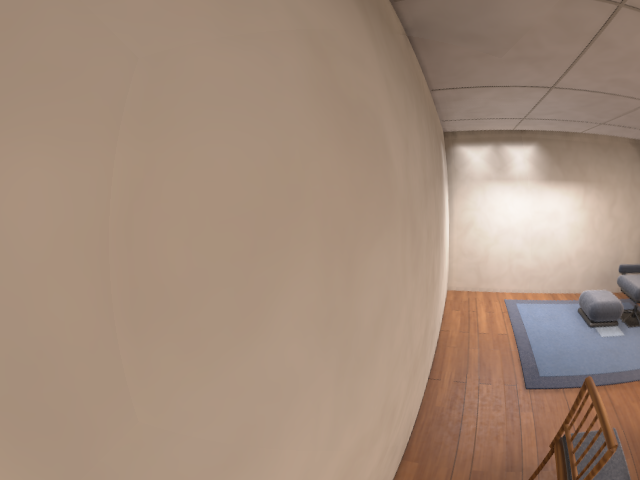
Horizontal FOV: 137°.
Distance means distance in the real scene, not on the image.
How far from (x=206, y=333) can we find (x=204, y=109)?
16.6 cm

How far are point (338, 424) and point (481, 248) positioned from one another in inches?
172.75

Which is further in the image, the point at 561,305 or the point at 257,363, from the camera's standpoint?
the point at 561,305

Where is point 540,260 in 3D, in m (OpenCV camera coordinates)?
(3.644, 0.339, 3.385)

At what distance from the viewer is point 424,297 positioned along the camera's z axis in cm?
127.3

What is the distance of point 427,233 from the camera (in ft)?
4.223

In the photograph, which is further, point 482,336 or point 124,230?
point 482,336

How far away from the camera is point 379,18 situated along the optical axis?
63.7 centimetres

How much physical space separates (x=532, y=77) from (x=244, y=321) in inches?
98.98

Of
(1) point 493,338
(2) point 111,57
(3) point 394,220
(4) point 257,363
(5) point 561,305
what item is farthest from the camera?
(5) point 561,305

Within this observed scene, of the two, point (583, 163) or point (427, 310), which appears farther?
point (583, 163)

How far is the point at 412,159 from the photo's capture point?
914 millimetres

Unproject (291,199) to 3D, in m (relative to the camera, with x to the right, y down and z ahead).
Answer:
(-0.029, -0.041, 0.272)

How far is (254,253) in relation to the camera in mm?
226

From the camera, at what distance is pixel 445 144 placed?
3861 millimetres

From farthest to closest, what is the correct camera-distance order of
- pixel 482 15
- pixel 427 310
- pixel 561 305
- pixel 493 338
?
pixel 561 305
pixel 493 338
pixel 427 310
pixel 482 15

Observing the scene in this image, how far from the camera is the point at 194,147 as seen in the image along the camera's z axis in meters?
0.167

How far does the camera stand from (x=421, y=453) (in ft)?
4.608

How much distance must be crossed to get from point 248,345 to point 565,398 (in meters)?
2.861

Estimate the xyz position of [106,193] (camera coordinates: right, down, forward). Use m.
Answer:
(-0.118, -0.026, 0.114)

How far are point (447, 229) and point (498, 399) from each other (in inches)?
95.10

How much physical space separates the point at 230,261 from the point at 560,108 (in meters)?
3.554

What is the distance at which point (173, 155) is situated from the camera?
0.500 feet
